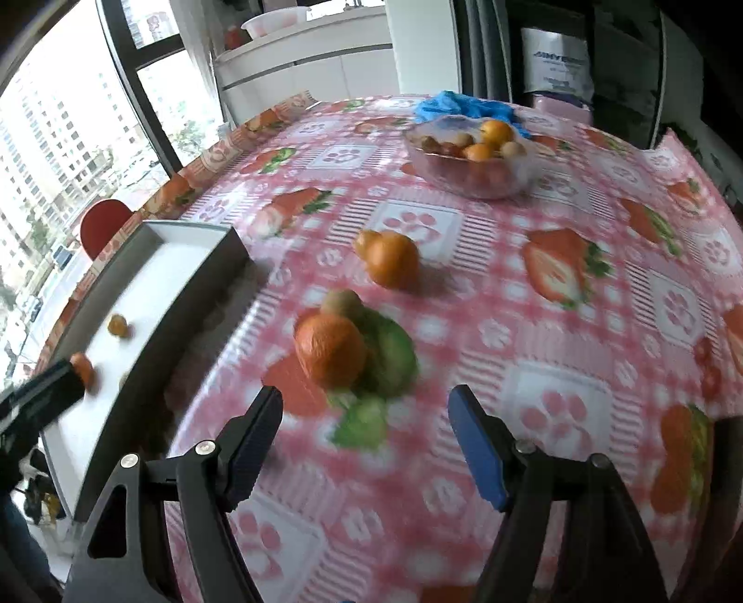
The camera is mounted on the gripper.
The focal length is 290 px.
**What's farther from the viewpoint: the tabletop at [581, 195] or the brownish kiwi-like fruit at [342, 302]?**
The tabletop

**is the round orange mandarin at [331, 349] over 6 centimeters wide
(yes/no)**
No

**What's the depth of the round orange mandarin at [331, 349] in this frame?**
13.2 centimeters

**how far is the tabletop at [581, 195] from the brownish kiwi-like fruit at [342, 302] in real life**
26.3 centimeters

